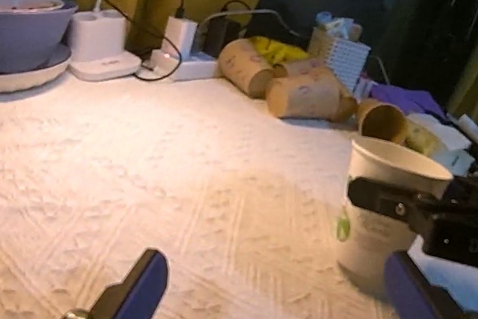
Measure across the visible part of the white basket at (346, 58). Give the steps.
Real size ≈ 12.2 cm
Edges: (308, 48), (363, 69)
Apparent size = sqrt((363 - 308)^2 + (69 - 48)^2) = 59 px
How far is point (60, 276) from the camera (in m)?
0.136
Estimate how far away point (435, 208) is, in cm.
13.3
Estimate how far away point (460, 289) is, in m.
0.240
